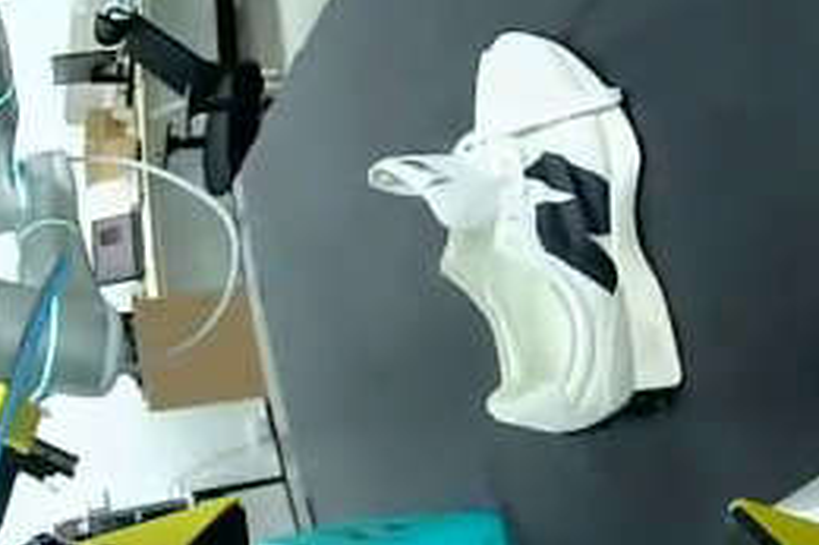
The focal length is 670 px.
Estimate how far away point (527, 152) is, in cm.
43.6
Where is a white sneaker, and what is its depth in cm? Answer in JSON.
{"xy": [533, 196], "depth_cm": 42.0}
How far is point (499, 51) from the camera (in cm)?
47.8
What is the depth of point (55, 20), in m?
3.287
